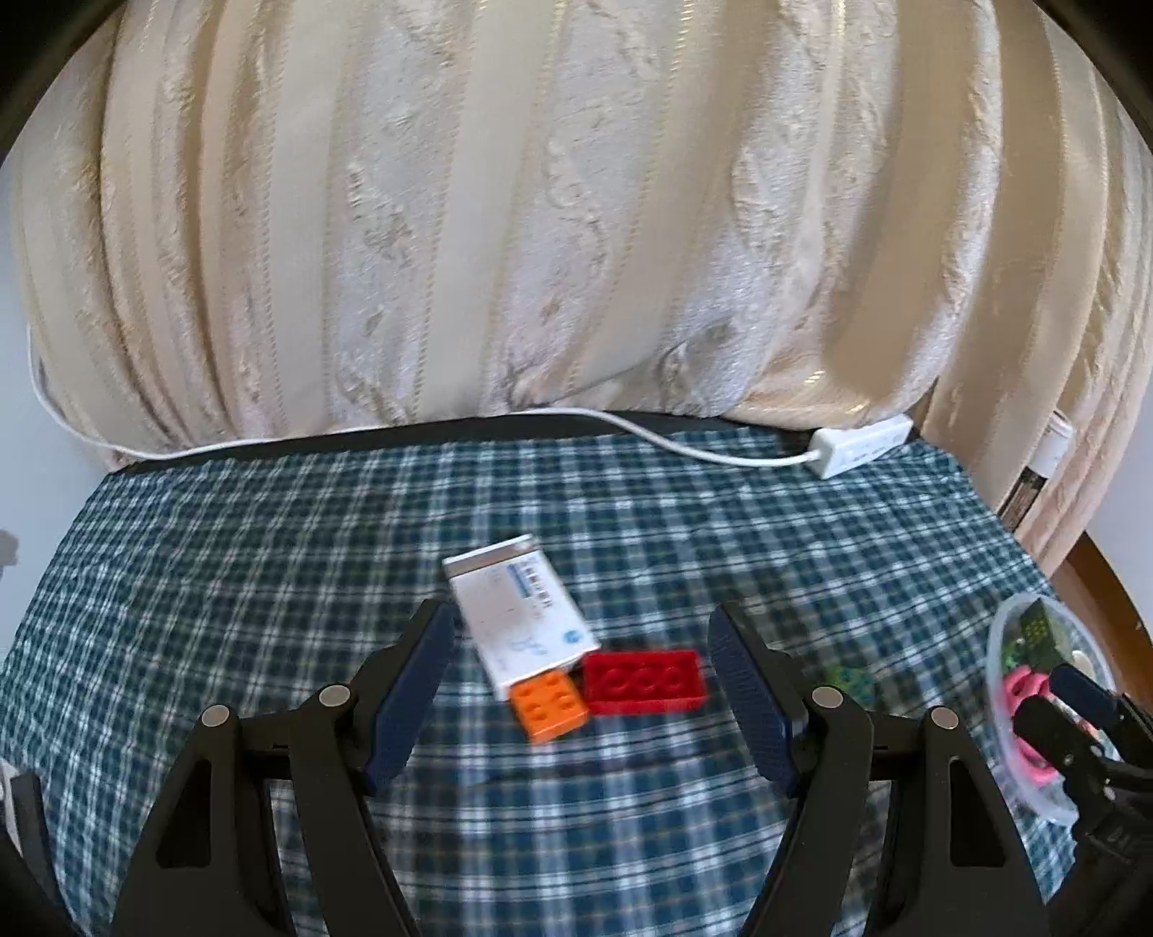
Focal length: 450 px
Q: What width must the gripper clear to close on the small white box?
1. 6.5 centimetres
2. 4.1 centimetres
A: 1.
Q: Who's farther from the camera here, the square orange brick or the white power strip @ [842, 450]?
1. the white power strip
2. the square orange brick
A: 1.
